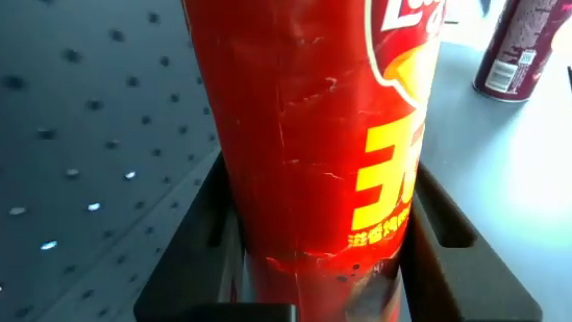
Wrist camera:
**How far does the camera sit from point (x=84, y=134) (inches)?**
7.4 in

**How far away from the viewer does point (x=474, y=151) sit (inches)?**
13.3 in

**Which has the larger depth value, point (x=96, y=26) or point (x=471, y=62)?**
Point (x=471, y=62)

